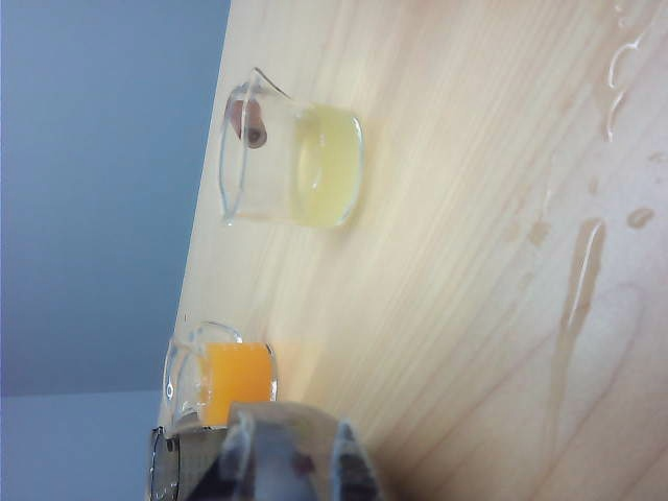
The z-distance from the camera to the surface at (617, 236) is 0.10 meters.
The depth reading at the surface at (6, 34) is 1.31 meters.
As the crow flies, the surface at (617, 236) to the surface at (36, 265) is 2.10 meters.
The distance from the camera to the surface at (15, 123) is 1.49 meters.
